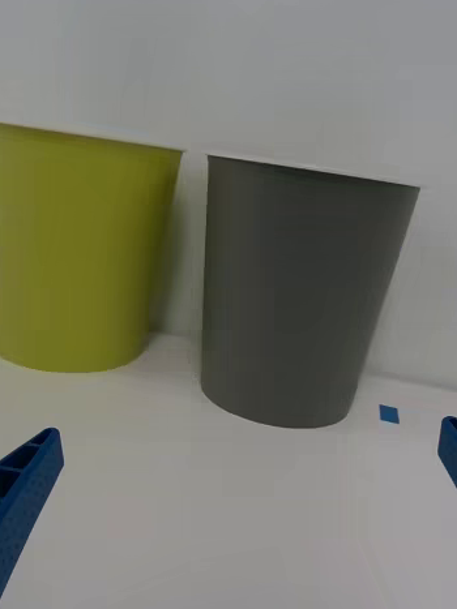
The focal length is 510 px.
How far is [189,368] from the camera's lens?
1.860 ft

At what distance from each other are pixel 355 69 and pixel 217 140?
0.169 m

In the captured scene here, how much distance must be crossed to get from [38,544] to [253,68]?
1.604 ft

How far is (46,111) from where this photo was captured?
61.2 cm

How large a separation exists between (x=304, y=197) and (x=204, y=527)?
243 mm

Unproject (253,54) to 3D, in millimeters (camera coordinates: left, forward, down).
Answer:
(-28, 547, -273)

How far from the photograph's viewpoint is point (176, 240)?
63.1cm

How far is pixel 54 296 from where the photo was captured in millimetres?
484

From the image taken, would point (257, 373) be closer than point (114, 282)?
Yes

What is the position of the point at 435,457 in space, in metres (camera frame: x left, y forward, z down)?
(-0.185, 0.452, 0.136)

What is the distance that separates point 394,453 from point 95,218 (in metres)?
0.338

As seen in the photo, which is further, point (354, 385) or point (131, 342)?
point (131, 342)

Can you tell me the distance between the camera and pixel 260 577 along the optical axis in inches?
11.64

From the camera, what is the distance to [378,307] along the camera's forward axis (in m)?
0.463

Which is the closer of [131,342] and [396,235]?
[396,235]

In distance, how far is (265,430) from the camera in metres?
0.458

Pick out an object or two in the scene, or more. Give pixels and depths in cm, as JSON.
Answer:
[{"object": "gray bin", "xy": [299, 295], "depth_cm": 42.2}, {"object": "light green bin", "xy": [75, 249], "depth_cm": 46.9}]

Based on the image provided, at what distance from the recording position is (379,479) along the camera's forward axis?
406 millimetres
